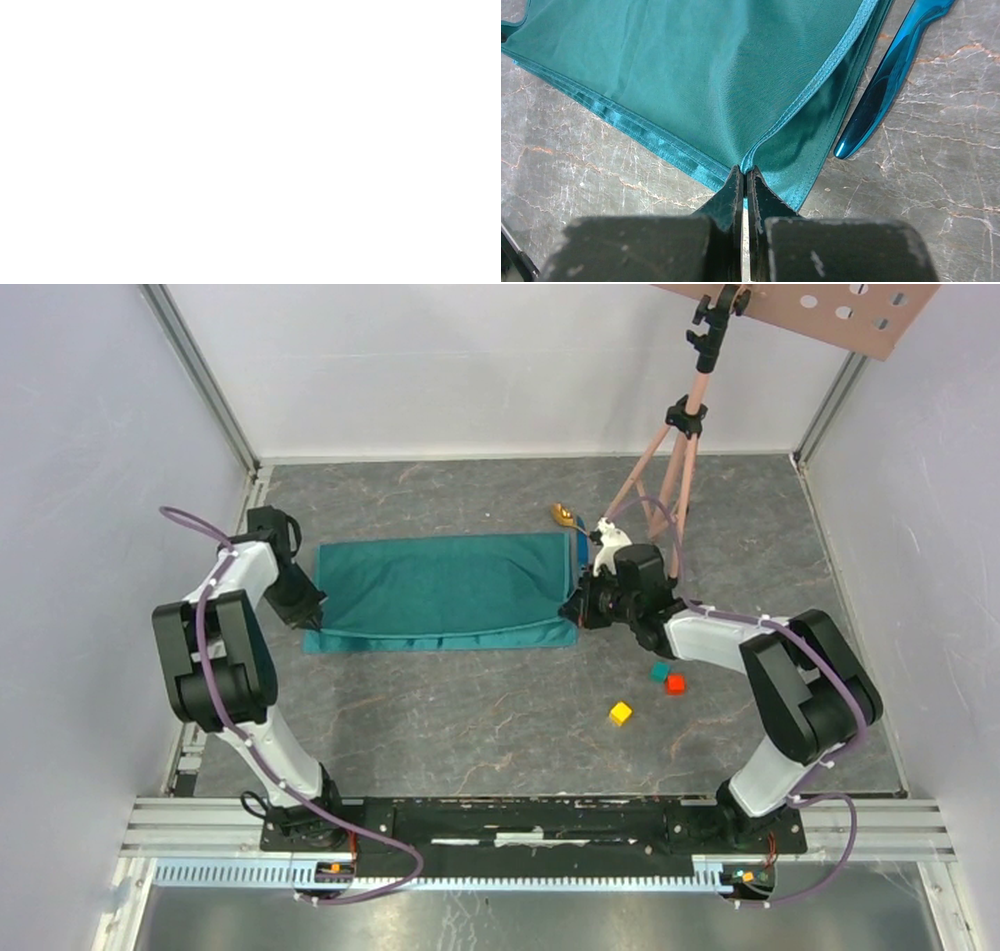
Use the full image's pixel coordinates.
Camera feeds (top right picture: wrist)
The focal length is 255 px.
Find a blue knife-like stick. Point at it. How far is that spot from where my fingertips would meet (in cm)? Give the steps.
Where the fingertips would meet: pixel (746, 170), depth ≈ 15.0 cm
Blue knife-like stick: pixel (884, 82), depth ≈ 15.9 cm
Forward = object depth - fingertip depth = 15.9 - 15.0 = 0.9 cm
Right of the fingertips ≈ 8.7 cm
Down from the fingertips ≈ -5.4 cm
Total distance = √(forward² + right² + down²) = √(0.9² + 8.7² + (-5.4)²) = 10.3 cm
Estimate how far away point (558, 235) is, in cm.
33.7
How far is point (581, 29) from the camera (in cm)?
32.3
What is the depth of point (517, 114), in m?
0.394
